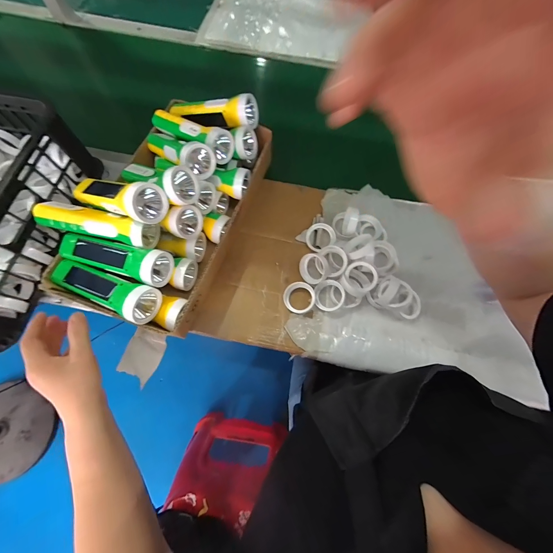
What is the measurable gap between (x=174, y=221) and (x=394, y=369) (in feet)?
1.38

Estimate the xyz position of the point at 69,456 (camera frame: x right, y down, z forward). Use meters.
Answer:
(-0.240, 0.209, 0.286)

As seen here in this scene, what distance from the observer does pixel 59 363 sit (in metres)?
0.30

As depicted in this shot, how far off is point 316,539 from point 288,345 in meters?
0.25

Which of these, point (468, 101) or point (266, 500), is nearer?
point (468, 101)

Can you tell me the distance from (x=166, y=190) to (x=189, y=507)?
64.6cm

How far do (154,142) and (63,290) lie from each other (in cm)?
30.3

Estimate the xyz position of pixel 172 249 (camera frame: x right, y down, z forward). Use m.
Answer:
(-0.178, -0.046, 0.420)

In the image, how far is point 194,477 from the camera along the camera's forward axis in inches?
24.30

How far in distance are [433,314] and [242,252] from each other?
1.199 ft

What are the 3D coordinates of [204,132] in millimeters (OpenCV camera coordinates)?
(-119, -236, 405)

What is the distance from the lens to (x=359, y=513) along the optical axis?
181 millimetres

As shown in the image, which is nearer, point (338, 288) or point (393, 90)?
point (393, 90)

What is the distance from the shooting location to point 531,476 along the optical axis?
0.16 meters

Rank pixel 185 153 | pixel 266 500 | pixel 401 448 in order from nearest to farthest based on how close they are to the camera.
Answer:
1. pixel 401 448
2. pixel 266 500
3. pixel 185 153

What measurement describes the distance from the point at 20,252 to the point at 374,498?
55.9 cm

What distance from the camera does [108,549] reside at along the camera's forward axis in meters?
0.27

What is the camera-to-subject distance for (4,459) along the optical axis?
100.5 cm

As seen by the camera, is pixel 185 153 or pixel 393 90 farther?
pixel 185 153

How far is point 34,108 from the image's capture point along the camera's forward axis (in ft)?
1.39

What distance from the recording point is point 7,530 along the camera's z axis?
128.2cm

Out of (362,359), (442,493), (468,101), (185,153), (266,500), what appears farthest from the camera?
(362,359)

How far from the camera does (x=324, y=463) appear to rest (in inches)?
8.81
